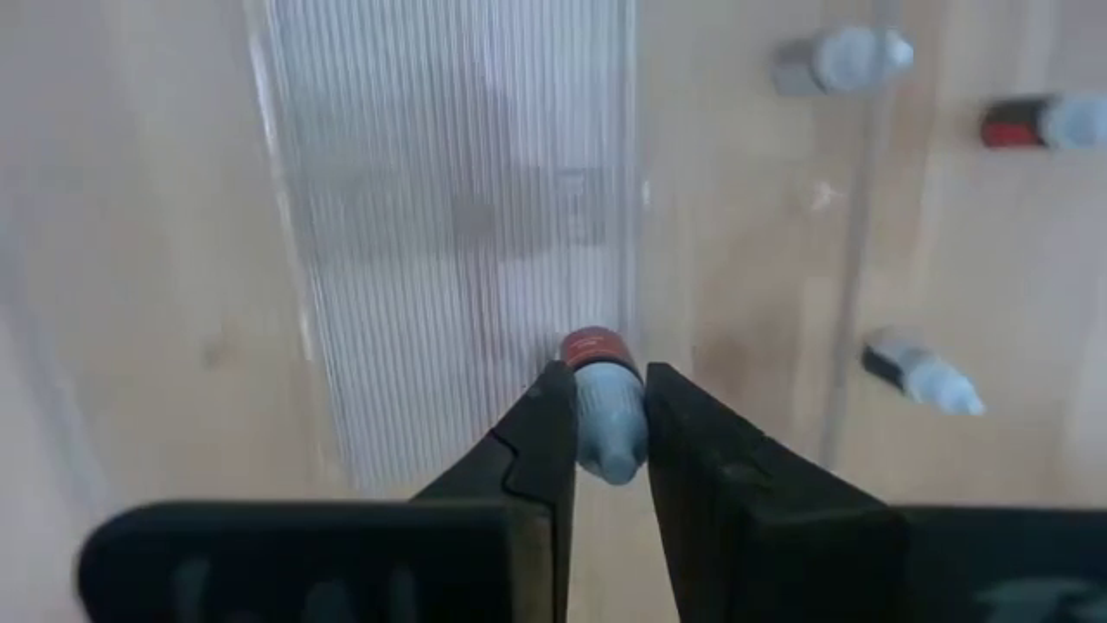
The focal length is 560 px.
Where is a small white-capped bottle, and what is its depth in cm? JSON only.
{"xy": [896, 357], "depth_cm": 23.5}
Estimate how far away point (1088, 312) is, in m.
0.253
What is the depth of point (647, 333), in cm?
22.2
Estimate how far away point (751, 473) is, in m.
0.065
